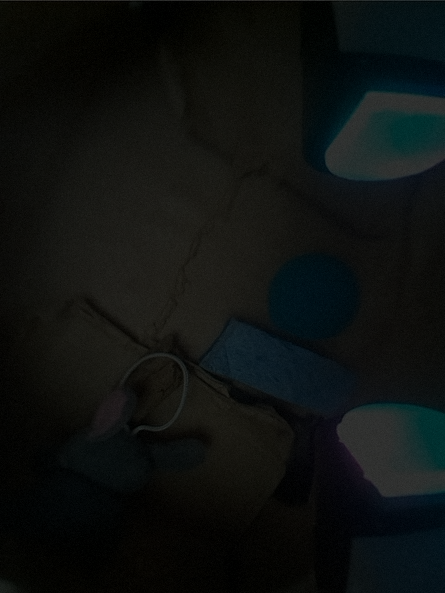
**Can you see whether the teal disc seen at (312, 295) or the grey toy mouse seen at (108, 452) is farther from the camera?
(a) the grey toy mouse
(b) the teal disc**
b

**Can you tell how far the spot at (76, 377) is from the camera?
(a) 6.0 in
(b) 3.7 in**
a

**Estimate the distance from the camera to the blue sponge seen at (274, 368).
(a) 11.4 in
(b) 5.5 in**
b

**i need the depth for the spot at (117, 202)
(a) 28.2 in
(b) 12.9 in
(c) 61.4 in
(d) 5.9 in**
d

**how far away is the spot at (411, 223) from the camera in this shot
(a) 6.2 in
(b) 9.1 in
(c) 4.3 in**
a

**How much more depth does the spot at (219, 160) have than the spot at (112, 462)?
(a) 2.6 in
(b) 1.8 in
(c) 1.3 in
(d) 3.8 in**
c

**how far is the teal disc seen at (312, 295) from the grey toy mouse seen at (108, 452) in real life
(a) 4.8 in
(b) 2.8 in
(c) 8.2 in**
a

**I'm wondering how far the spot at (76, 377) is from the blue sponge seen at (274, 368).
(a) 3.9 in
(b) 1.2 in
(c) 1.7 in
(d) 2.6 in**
a

